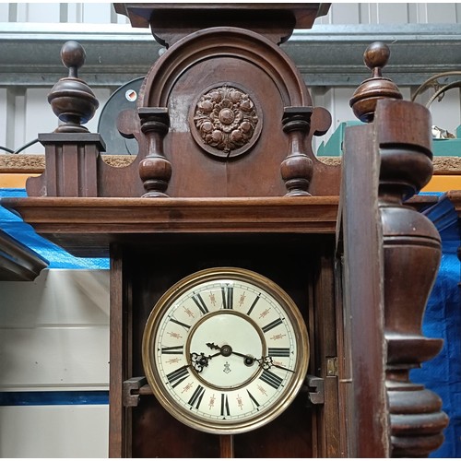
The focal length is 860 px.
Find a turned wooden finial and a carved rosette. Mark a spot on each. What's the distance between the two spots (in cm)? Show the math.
Turned wooden finial: at (73, 93), depth ≈ 91.5 cm
Carved rosette: at (226, 122), depth ≈ 94.9 cm
Offset in the image plane ≈ 16.5 cm
Depth offset = 94.9 - 91.5 = 3.4 cm
Total distance = sqrt(offset in the image plane^2 + depth offset^2) = sqrt(16.5^2 + 3.4^2) = 16.8 cm
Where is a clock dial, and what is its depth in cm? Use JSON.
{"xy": [226, 350], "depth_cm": 94.6}
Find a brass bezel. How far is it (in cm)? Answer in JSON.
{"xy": [264, 413], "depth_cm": 93.3}
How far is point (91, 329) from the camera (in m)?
1.198
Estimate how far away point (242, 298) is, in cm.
95.1
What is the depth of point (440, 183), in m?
1.171
